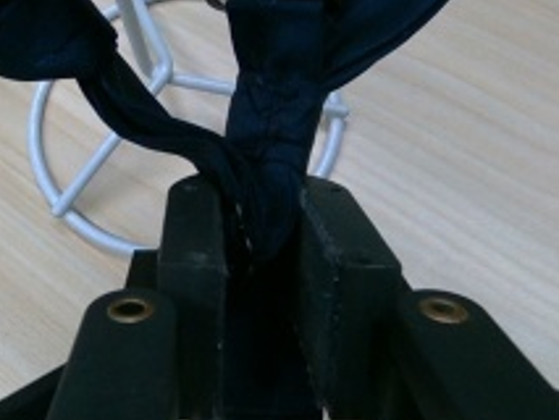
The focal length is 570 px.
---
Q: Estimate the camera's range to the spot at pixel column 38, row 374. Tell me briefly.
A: 20.4 centimetres from the camera.
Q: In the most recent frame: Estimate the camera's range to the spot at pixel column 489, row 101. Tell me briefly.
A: 25.0 centimetres, roughly.
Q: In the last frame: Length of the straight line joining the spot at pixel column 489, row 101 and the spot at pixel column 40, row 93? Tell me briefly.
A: Estimated: 19.6 centimetres.
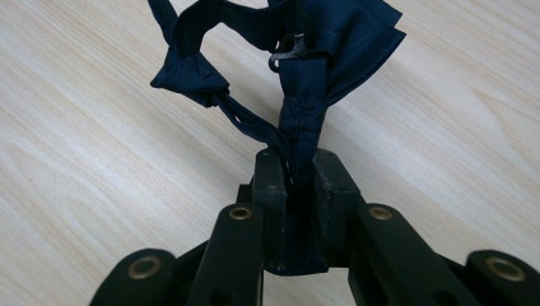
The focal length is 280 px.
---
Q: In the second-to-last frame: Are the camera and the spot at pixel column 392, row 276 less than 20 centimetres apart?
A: Yes.
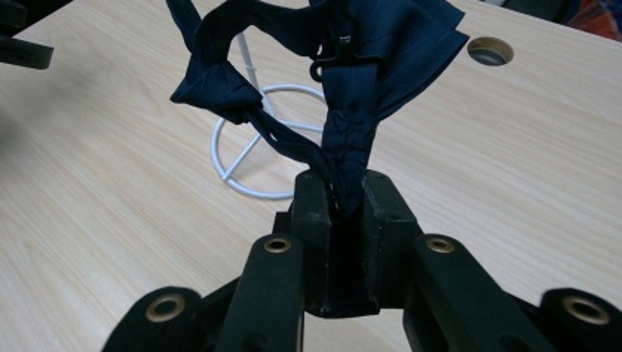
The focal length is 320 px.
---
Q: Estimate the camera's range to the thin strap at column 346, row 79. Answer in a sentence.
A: I'd say 8.5 centimetres.
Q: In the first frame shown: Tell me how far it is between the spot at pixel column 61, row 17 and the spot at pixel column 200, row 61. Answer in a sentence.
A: It comes to 17.8 centimetres.
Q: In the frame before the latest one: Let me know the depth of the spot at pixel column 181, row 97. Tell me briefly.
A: Around 16.4 centimetres.
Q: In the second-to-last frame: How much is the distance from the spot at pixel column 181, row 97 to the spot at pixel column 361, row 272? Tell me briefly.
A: Close to 13.7 centimetres.
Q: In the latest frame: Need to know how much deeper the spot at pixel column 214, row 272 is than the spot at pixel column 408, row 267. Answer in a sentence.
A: That's about 18.9 centimetres.
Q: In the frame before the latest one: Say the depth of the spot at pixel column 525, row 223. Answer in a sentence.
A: The depth is 14.8 centimetres.
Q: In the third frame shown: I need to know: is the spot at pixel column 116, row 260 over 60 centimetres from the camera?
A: No.
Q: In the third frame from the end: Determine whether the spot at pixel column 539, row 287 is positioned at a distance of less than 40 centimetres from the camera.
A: Yes.
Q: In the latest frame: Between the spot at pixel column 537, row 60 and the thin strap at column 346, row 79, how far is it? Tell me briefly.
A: Close to 37.2 centimetres.
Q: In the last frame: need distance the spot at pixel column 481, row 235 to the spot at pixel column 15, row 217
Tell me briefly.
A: Looks like 41.9 centimetres.
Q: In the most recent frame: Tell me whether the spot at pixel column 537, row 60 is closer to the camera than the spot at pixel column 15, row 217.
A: No.
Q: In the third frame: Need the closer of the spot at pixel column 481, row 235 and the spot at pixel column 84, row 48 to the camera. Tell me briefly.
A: The spot at pixel column 481, row 235, it seems.
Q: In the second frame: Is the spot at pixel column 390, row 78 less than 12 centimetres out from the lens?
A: No.
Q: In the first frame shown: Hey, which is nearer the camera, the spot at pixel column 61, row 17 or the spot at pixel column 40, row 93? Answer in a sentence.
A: The spot at pixel column 61, row 17 is the nearer one.
